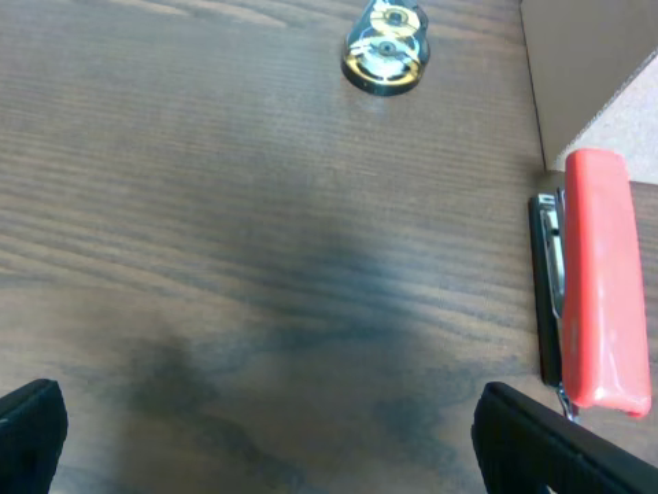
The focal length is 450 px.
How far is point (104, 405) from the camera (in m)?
0.17
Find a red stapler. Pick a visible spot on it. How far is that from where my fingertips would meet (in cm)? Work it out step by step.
Where the fingertips would meet: at (262, 405), depth ≈ 9.5 cm
Red stapler: at (581, 218), depth ≈ 16.7 cm
Forward = object depth - fingertip depth = 16.7 - 9.5 = 7.2 cm
Right of the fingertips ≈ 12.0 cm
Down from the fingertips ≈ -4.5 cm
Total distance = √(forward² + right² + down²) = √(7.2² + 12.0² + (-4.5)²) = 14.7 cm
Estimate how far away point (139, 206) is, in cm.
20.8
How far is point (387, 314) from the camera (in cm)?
18.6
